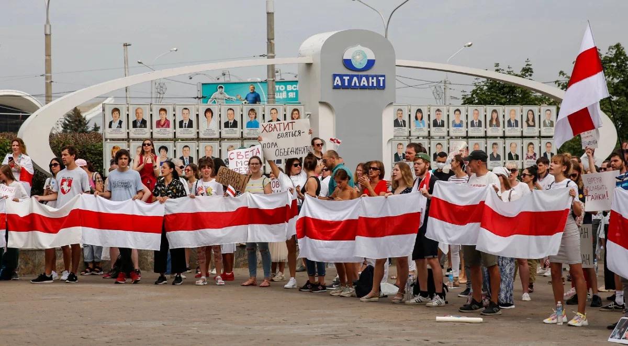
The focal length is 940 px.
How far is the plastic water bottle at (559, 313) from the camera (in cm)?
988.3
